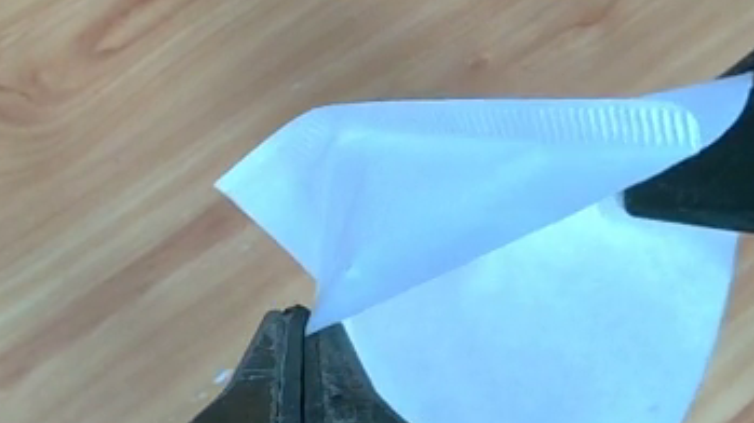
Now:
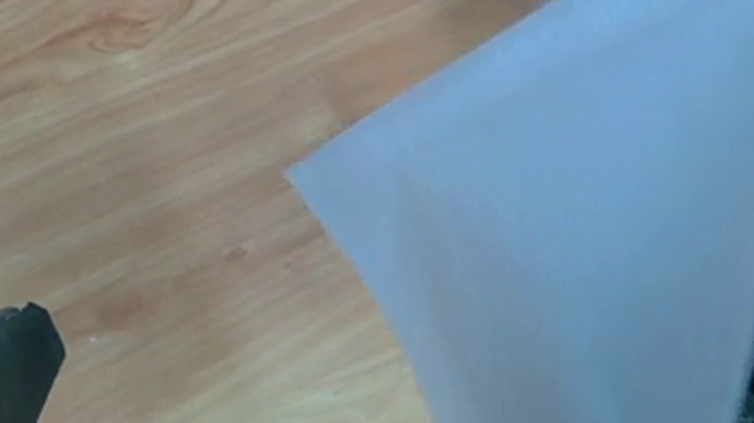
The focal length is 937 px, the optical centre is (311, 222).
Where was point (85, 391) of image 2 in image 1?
hidden
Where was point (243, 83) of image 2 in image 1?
out of view
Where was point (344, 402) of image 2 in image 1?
hidden
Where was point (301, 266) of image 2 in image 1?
[537, 68]
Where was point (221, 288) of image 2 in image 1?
[469, 93]
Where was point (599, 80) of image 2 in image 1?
moved
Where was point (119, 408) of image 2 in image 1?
hidden
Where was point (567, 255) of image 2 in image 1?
moved
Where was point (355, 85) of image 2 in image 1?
out of view
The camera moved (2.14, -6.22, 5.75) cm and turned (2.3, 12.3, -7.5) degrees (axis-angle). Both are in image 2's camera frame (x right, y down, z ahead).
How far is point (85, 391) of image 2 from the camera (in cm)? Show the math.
In image 1: hidden, so can't triangulate
Estimated depth: about 34.3 cm
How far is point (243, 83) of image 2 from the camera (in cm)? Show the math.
In image 1: out of view, so can't triangulate
Estimated depth: about 38.2 cm
